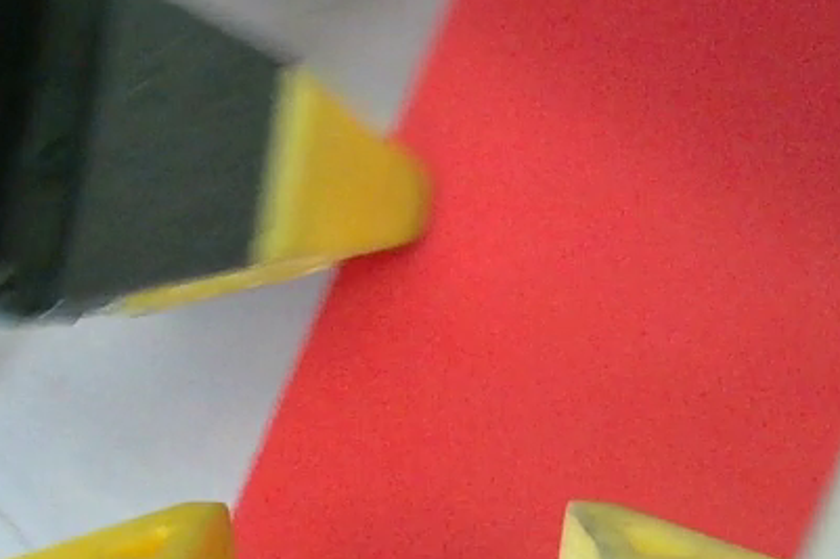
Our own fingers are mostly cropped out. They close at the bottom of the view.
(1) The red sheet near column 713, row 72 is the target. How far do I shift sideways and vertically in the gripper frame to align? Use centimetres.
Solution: right 6.7 centimetres / up 2.8 centimetres
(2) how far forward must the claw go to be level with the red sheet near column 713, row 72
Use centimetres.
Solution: 10.4 centimetres
